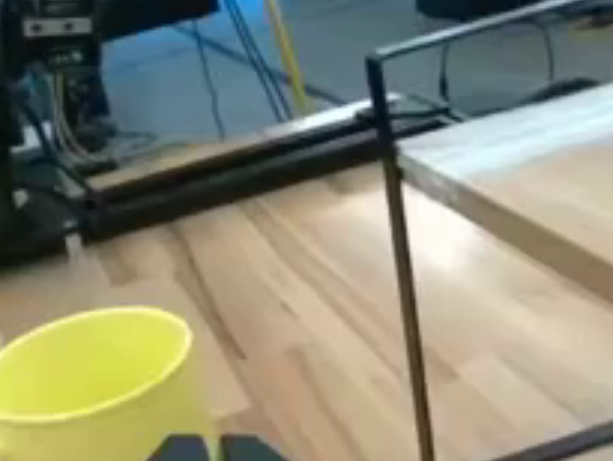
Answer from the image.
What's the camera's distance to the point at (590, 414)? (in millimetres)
444 millimetres
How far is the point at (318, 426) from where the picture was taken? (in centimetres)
46.5 centimetres
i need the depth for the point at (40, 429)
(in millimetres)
311 millimetres
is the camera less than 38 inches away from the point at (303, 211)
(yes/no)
yes
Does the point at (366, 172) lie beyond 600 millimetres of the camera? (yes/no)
yes
